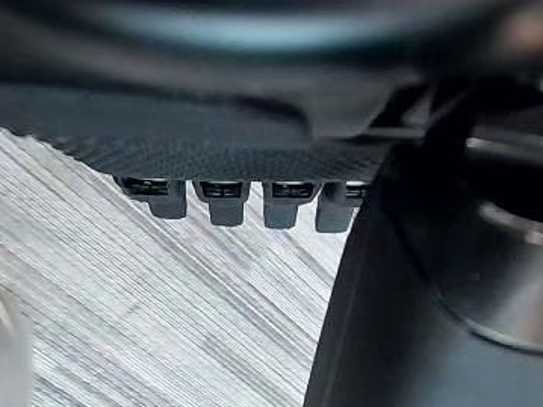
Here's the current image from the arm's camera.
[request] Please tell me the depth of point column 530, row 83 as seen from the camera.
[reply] Roughly 51mm
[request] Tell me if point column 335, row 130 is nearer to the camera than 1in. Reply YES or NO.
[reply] NO
